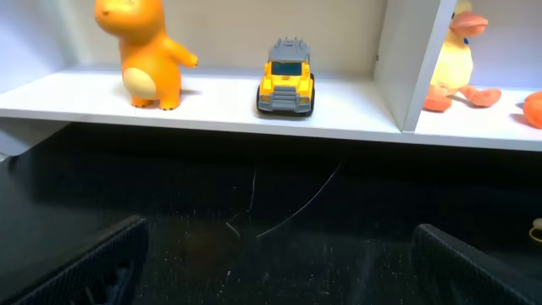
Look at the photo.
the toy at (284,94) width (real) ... 5.4 cm
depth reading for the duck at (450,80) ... 31.8 cm
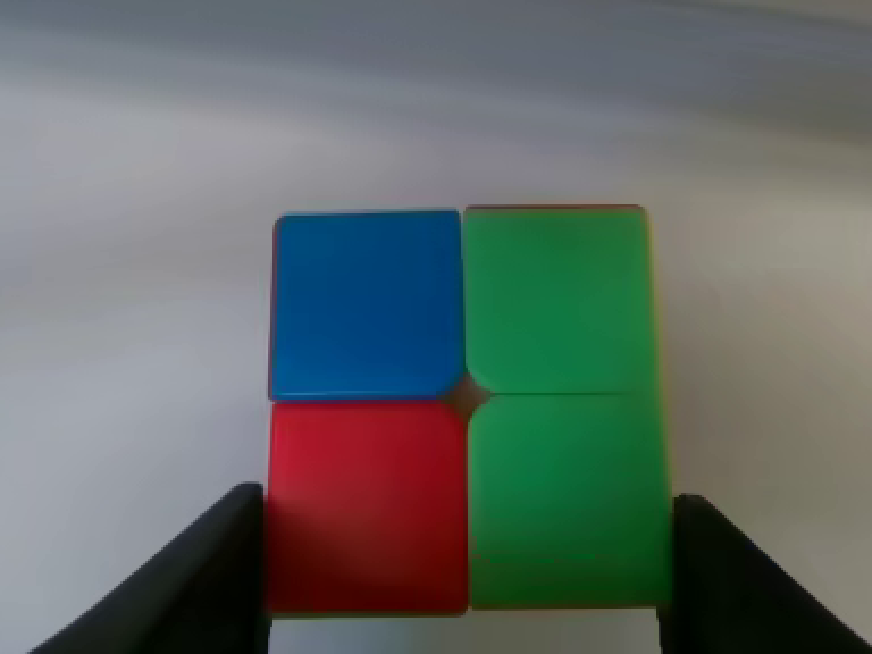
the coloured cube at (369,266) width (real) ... 2.3 cm
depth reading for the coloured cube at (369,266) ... 9.1 cm
